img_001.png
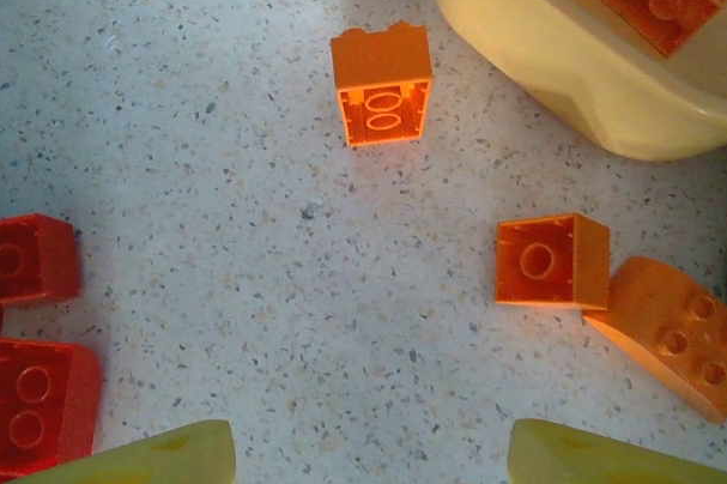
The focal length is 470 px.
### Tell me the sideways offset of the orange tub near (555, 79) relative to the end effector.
Estimate: 6.7 cm right.

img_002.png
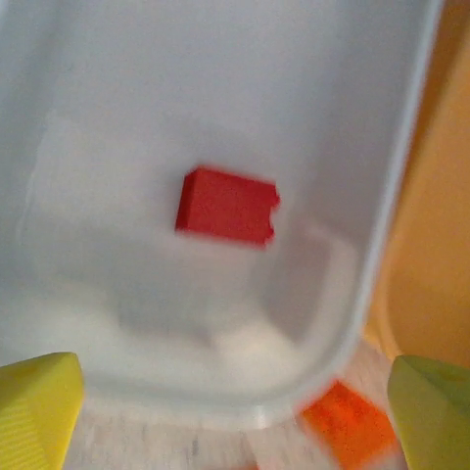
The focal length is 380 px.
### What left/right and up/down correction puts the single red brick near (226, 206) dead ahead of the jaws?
You'd go 0.4 cm left and 0.6 cm up.

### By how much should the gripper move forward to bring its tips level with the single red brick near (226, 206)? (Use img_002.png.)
9.1 cm from the fingertips.

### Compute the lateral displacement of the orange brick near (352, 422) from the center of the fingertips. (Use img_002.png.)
Estimate: 5.7 cm right.

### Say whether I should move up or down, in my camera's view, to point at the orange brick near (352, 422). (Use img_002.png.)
Go down to aim at the orange brick near (352, 422).

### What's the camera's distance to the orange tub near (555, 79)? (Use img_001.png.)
Its depth is about 16.8 cm.

